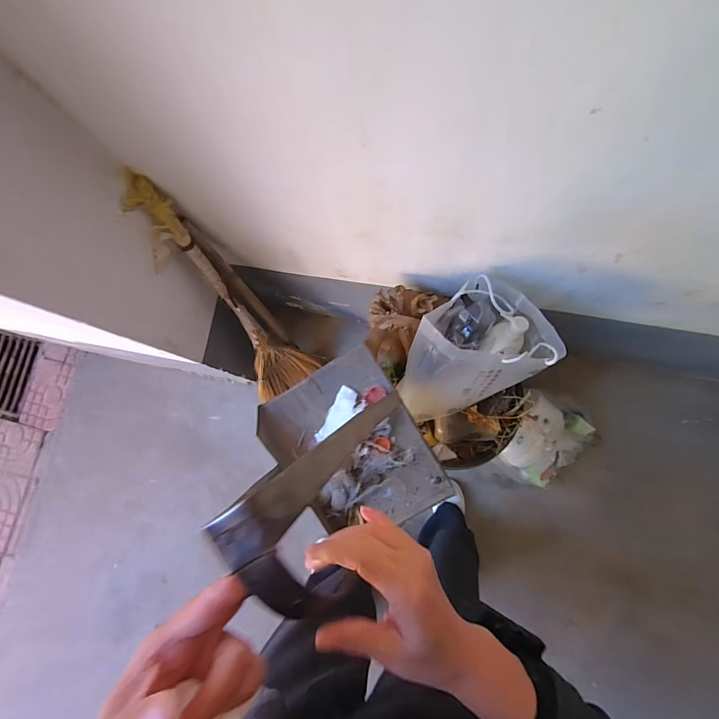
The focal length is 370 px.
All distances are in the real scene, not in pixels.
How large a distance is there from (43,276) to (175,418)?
845 mm

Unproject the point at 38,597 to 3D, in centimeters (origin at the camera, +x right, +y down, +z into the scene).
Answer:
(-109.7, 81.2, 124.8)

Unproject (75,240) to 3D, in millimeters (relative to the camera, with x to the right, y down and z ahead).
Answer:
(-451, -189, 585)

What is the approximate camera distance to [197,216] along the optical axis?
0.77 m

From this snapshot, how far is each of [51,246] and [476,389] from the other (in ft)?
2.39

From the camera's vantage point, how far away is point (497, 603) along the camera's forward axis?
3.545 ft

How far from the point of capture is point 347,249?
0.80 metres

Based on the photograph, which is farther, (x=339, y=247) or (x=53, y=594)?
(x=53, y=594)

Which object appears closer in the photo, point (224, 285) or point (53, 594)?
point (224, 285)

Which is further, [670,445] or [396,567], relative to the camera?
[670,445]

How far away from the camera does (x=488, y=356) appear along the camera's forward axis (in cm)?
61.5

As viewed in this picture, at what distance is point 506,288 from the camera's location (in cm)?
69.8

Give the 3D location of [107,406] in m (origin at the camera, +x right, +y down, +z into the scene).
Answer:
(-0.908, 0.169, 1.328)

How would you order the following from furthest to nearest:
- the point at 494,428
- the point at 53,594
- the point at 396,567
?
the point at 53,594
the point at 494,428
the point at 396,567

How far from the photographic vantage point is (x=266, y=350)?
1089 mm

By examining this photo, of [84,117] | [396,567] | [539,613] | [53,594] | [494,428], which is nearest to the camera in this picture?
[396,567]

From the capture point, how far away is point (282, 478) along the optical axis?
0.23 meters

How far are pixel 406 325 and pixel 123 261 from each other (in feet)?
1.74

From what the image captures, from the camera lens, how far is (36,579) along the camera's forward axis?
1242 mm

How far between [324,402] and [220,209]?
0.45m

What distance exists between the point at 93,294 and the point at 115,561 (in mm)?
1073

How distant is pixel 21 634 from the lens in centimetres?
124.7

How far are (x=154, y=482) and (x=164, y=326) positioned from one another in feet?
2.45
